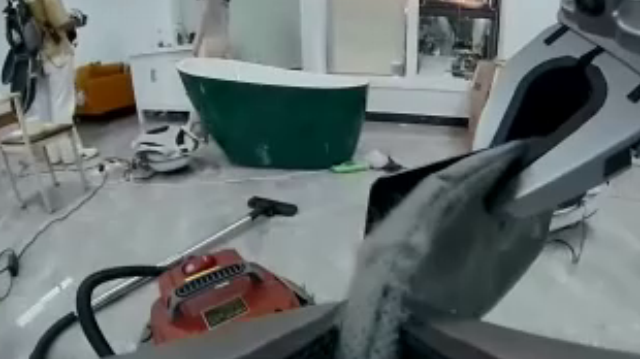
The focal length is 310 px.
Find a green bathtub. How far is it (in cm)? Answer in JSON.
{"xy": [273, 112], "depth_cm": 172.7}
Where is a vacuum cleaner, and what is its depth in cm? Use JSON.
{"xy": [211, 296], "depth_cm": 39.3}
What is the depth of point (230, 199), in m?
1.566
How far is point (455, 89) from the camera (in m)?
2.826
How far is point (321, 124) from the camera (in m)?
1.802
